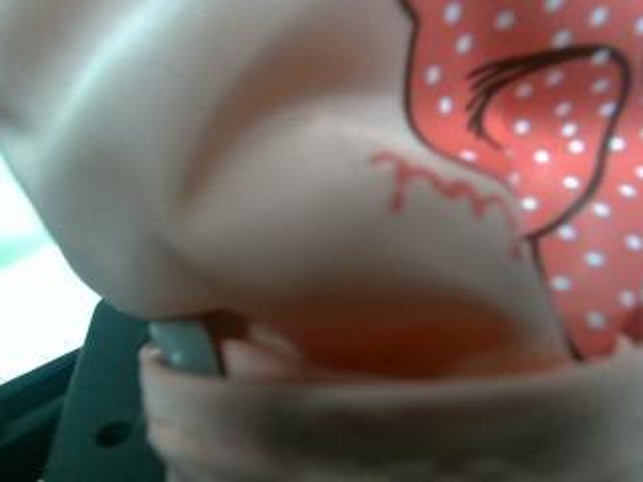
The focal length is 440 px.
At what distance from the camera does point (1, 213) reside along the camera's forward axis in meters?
0.318

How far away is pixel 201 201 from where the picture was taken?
5.7cm

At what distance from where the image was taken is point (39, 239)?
1.032ft

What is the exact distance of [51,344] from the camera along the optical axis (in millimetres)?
289

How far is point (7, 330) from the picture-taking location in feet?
0.959

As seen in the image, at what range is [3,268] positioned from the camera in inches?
12.11

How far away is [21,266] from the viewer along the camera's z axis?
0.308 metres

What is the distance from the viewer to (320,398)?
56 mm

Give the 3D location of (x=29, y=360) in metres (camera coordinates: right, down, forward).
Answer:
(-0.194, 0.079, 0.284)

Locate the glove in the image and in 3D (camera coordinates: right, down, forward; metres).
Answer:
[308, 201], at (-0.002, -0.005, 0.056)
